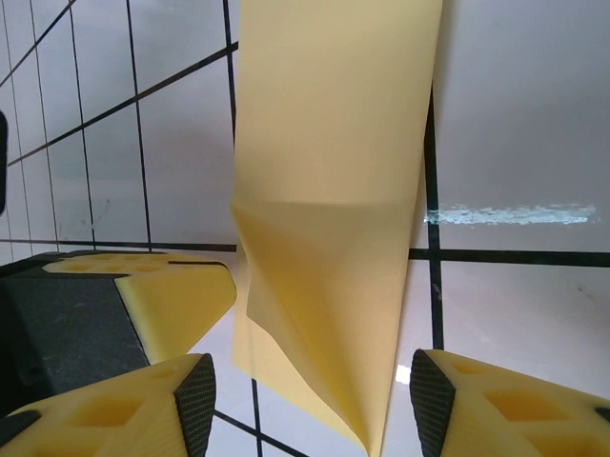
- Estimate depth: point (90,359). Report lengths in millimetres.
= 118
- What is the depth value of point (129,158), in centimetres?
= 26.6
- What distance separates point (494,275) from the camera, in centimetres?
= 11.6
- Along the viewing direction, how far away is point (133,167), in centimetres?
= 26.2
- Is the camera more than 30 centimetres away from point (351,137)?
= no
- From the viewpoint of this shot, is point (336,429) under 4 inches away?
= no
